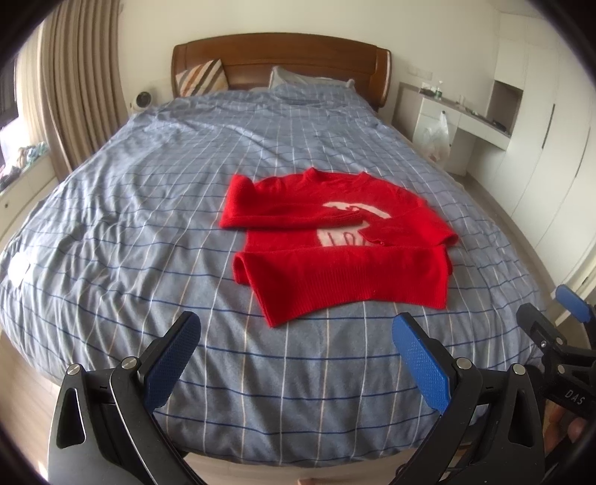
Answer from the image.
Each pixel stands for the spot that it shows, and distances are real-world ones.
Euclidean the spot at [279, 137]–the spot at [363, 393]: 77.0 centimeters
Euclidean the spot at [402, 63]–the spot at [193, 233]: 219.0 centimeters
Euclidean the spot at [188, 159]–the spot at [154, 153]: 16.3 centimeters
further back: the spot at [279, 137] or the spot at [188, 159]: the spot at [279, 137]
